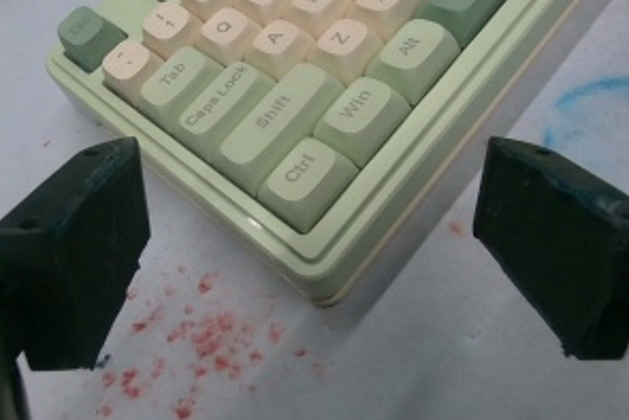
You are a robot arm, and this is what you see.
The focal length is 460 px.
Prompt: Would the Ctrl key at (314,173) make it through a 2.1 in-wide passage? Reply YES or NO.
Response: YES

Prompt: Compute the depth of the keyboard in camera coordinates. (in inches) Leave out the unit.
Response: 5

